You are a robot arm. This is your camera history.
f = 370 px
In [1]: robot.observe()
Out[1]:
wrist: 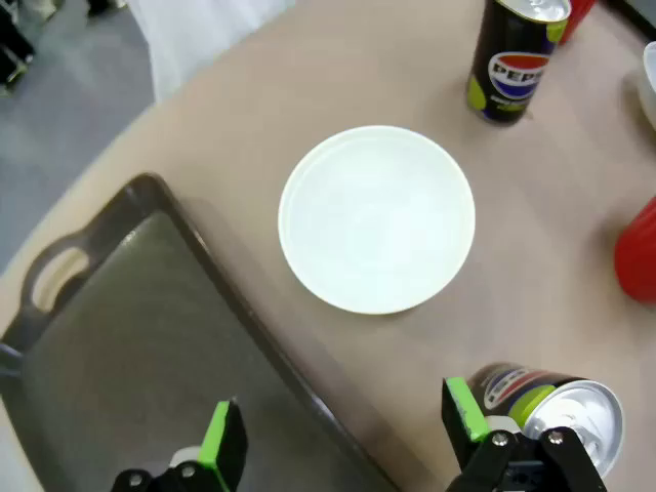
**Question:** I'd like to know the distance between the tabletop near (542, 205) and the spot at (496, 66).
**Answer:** They're about 10.5 cm apart.

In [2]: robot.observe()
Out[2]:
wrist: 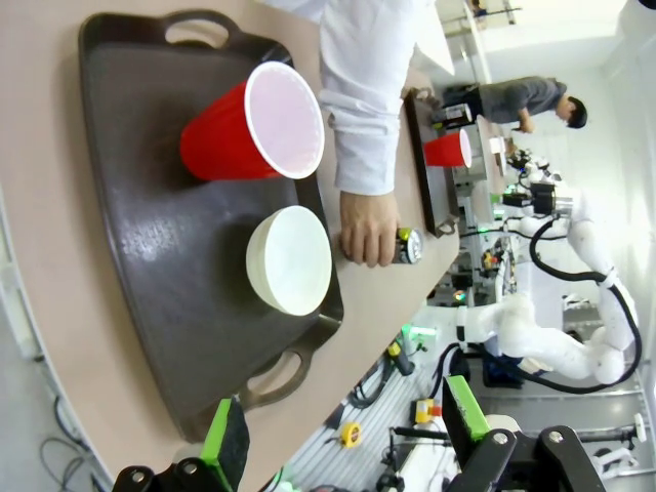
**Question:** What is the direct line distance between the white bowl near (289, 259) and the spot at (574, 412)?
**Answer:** The distance is about 385.1 cm.

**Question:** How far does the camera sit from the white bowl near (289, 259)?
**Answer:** Roughly 37.6 cm from the viewpoint.

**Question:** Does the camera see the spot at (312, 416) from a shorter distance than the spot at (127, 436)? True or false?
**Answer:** false

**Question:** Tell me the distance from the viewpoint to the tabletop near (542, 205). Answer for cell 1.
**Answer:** Its depth is about 23.8 cm.

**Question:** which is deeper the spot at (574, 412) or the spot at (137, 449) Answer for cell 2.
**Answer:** The spot at (574, 412).

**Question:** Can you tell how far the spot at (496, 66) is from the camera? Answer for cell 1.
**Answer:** Its depth is about 19.8 cm.

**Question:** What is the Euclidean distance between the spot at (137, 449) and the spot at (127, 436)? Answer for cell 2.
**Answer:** 1.6 cm

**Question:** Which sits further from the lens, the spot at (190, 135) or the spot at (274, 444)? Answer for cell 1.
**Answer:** The spot at (190, 135), by depth.

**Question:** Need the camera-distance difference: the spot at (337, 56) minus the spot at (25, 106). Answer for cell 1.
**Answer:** Something like -148.9 cm.

